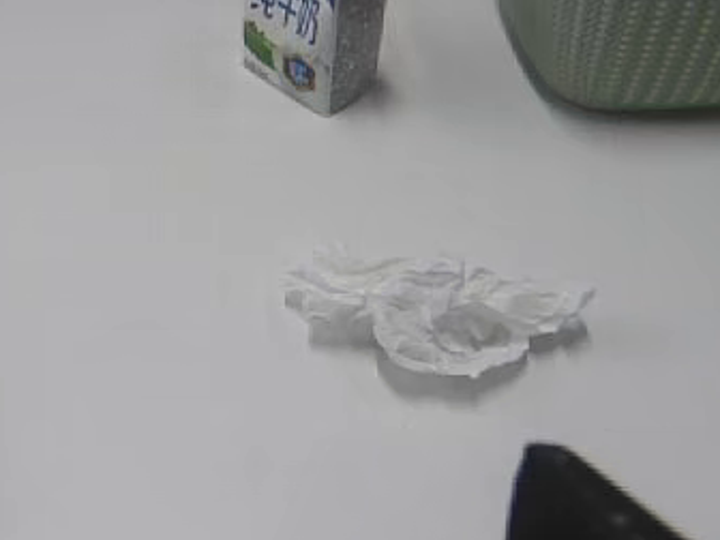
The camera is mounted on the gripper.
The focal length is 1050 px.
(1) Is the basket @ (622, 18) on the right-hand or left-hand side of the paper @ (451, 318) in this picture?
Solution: Right.
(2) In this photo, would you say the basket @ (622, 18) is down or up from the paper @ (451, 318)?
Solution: Up.
